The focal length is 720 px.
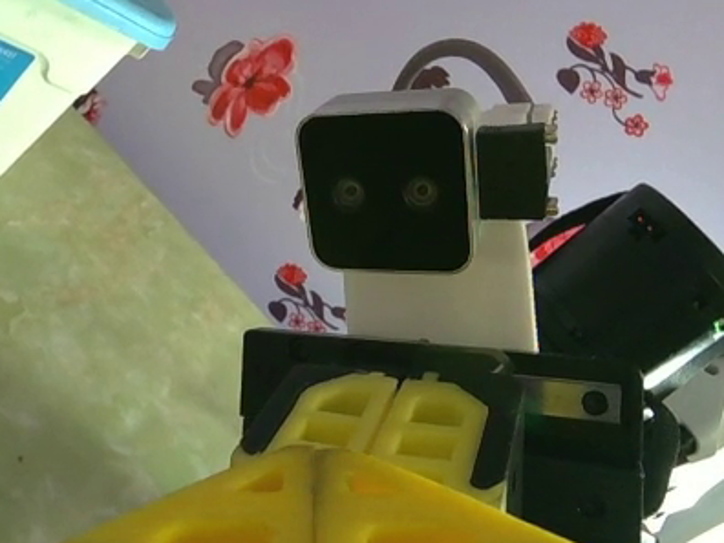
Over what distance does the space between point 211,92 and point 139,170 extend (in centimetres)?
12.0

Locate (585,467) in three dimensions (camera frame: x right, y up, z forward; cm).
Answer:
(5.1, -4.5, 17.4)

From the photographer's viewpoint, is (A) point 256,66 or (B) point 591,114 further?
(A) point 256,66

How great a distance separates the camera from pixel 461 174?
17.0 centimetres

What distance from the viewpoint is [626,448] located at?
0.176 m

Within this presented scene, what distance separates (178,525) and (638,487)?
0.130 meters

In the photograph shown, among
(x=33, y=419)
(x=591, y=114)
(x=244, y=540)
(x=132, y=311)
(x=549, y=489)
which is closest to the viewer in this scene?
(x=244, y=540)

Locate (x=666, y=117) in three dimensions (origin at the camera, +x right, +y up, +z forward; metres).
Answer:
(0.275, 0.140, 0.663)

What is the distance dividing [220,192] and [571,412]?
62.4 centimetres

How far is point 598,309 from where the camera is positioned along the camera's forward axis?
9.60 inches

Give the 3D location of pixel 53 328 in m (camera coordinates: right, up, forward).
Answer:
(-0.201, -0.037, 0.457)

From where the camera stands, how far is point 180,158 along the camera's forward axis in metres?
0.756

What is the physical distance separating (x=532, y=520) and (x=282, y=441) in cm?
7.1

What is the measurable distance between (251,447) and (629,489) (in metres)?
0.089

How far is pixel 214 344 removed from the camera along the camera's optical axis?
1.953 ft

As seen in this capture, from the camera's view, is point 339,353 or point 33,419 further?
point 33,419

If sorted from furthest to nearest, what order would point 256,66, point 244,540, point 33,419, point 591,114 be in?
point 256,66
point 591,114
point 33,419
point 244,540

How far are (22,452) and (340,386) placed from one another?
286 millimetres

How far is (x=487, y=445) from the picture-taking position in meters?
0.139

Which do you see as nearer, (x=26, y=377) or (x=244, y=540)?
(x=244, y=540)

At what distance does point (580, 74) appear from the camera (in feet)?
2.191

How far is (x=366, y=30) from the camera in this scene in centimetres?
69.5

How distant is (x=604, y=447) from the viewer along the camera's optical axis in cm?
17.7
